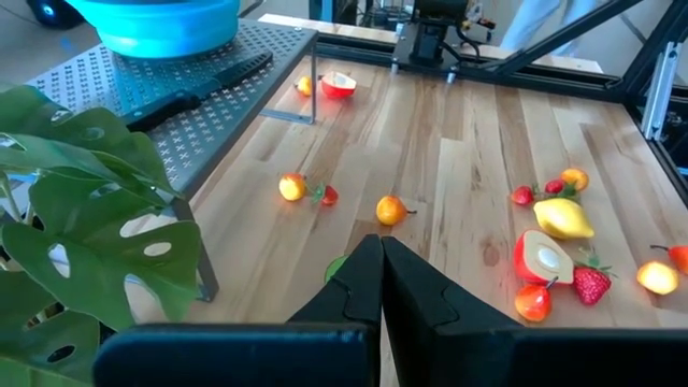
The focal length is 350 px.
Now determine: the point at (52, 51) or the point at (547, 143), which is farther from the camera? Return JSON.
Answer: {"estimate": "point at (52, 51)"}
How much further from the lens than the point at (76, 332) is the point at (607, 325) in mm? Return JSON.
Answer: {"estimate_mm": 172}
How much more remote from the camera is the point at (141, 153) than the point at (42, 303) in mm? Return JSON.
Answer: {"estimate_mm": 62}
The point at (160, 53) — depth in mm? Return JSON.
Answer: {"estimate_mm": 340}
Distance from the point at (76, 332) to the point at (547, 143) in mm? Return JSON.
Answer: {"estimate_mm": 583}
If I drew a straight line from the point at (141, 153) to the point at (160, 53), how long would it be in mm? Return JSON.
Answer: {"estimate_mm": 186}
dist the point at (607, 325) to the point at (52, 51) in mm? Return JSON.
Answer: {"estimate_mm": 3309}
